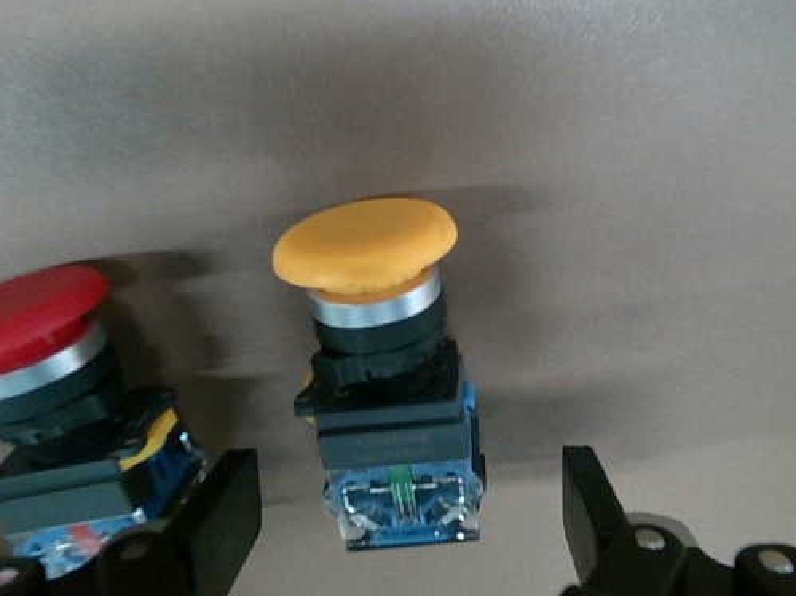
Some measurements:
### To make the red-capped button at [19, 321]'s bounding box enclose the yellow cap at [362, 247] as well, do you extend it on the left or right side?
right

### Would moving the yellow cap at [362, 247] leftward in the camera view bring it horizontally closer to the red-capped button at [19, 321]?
yes

